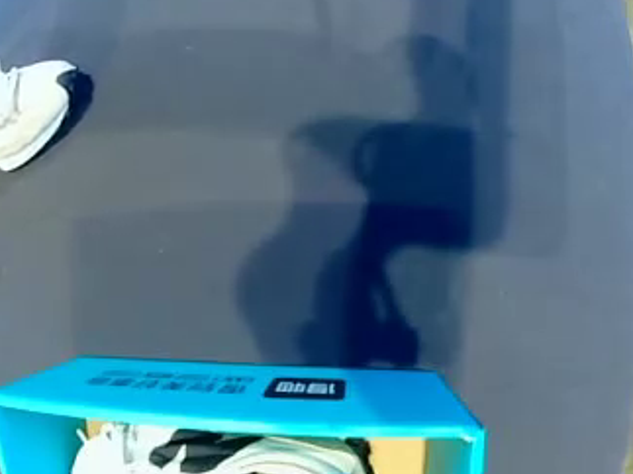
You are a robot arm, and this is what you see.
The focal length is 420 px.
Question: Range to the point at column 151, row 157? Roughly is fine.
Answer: 39 cm

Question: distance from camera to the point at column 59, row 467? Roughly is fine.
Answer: 30 cm

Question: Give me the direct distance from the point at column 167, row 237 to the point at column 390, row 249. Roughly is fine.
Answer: 21 cm

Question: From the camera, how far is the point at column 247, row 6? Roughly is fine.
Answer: 39 cm

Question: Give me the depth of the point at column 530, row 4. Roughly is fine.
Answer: 37 cm

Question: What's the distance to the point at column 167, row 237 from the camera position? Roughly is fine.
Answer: 38 cm

